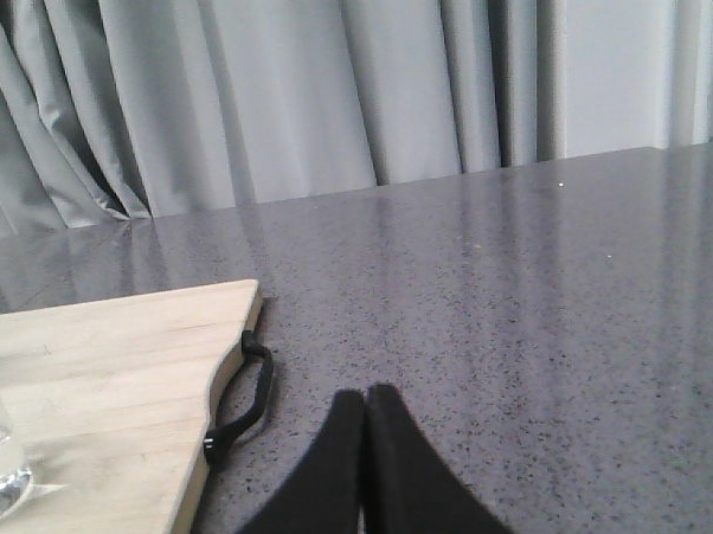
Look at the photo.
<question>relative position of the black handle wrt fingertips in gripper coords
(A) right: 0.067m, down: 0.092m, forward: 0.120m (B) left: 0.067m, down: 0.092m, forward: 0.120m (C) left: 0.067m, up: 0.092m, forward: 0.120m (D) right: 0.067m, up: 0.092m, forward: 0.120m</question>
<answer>(B)</answer>
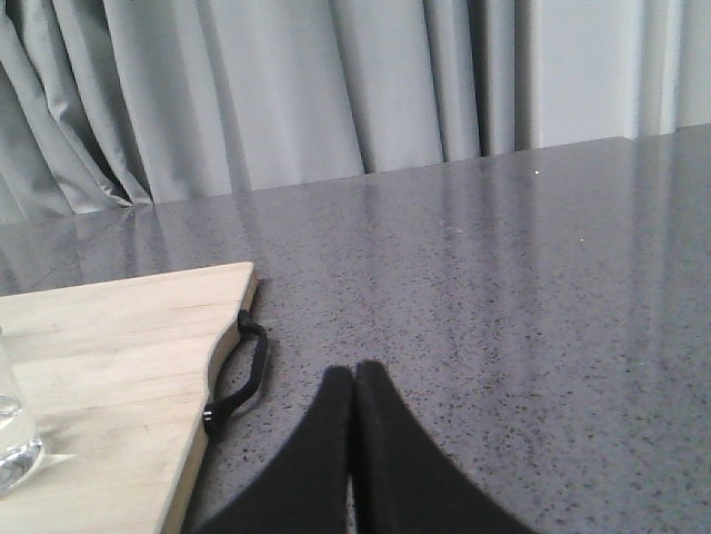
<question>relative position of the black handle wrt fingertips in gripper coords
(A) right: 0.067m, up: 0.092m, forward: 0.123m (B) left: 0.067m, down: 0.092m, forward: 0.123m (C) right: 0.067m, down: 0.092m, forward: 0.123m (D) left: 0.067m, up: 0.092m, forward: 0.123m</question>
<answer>(B)</answer>
